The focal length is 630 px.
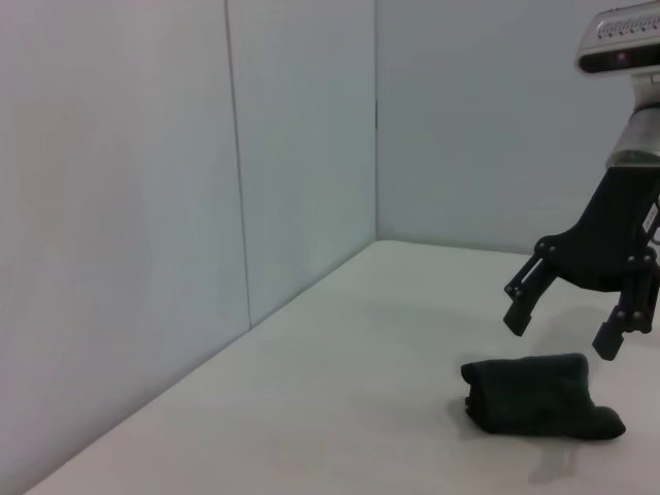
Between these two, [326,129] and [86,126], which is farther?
[326,129]

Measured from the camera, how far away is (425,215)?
39.69 inches

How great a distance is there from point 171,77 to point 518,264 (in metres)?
0.569

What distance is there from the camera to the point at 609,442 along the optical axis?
1.681 ft

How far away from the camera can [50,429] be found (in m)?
0.498

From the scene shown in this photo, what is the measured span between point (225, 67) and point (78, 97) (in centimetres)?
18.7

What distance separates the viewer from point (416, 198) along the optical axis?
100.7cm

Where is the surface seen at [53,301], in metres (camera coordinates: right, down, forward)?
(-0.207, 0.039, 0.484)

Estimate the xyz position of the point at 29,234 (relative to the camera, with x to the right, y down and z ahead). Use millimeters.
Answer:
(-212, -12, 458)

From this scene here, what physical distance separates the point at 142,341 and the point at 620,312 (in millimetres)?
396

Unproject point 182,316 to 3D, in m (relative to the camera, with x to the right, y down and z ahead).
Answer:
(-0.139, 0.065, 0.620)

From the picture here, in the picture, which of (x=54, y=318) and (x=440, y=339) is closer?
(x=54, y=318)

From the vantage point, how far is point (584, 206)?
2.953 feet

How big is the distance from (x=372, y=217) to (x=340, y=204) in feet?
0.430

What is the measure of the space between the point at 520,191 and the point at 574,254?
490 millimetres

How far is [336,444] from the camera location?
51.7 cm

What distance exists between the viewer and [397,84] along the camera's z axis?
37.96 inches

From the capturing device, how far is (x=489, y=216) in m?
0.962

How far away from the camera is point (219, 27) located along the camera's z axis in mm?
616

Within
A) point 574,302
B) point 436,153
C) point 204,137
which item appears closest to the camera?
point 204,137

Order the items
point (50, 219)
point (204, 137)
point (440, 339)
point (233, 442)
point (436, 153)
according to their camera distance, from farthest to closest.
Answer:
point (436, 153)
point (440, 339)
point (204, 137)
point (233, 442)
point (50, 219)

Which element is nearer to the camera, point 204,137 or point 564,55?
point 204,137

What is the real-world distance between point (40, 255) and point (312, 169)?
16.47 inches
